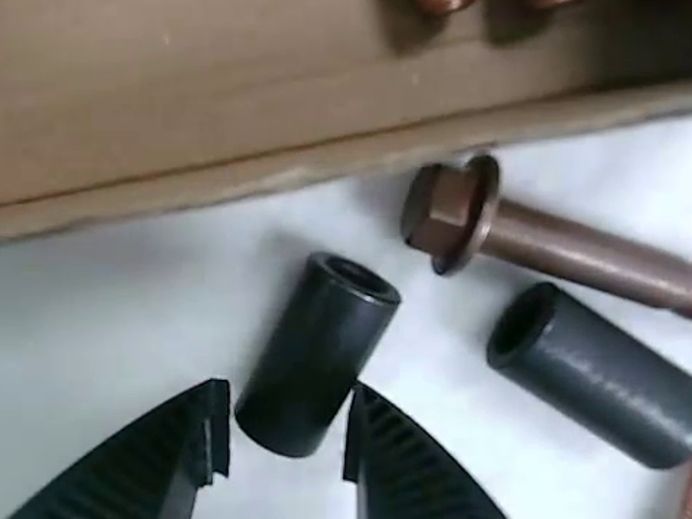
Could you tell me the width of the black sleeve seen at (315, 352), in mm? Best guess: 18 mm.
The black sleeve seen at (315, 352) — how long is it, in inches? Roughly 1.6 in at its longest.
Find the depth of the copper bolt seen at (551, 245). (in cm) Approximately 10.8 cm.
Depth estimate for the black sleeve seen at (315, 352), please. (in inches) The depth is 4.6 in.
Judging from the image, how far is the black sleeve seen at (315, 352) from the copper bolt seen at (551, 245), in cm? 4.3 cm or so.
